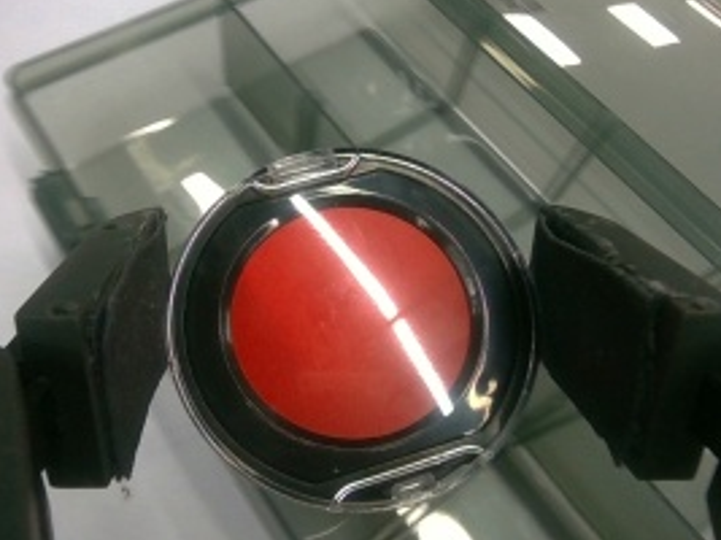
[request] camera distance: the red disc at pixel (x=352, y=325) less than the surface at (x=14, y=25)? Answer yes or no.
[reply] Yes.
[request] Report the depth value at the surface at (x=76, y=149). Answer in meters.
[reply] The camera is 0.185 meters from the surface at (x=76, y=149).
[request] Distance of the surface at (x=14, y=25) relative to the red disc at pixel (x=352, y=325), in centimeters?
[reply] 20.2 centimeters or so.
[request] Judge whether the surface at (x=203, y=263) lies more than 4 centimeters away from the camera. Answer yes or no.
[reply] Yes.
